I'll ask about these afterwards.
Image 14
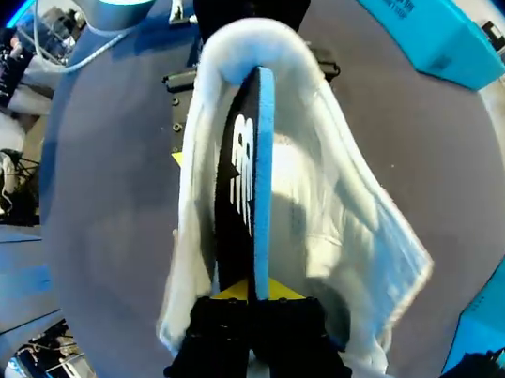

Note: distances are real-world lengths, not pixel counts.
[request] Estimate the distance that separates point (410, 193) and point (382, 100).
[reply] 11 centimeters
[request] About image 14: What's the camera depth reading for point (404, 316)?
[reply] 14 centimeters
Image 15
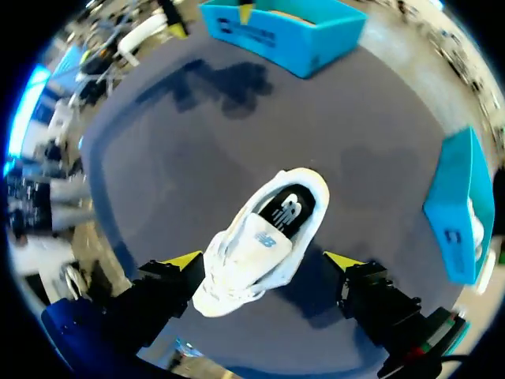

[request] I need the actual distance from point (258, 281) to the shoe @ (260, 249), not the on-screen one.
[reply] 4 centimeters
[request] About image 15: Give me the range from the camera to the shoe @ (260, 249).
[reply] 18 centimeters
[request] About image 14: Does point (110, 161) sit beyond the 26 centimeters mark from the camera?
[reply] No
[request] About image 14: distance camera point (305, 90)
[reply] 9 centimeters
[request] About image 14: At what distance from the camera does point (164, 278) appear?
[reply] 16 centimeters
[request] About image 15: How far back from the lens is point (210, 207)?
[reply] 28 centimeters
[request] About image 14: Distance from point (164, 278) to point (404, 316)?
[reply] 27 centimeters
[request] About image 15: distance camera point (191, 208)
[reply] 29 centimeters
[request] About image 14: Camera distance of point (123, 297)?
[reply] 16 centimeters
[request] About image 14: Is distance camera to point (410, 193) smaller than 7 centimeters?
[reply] No
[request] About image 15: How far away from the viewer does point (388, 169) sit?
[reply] 27 centimeters
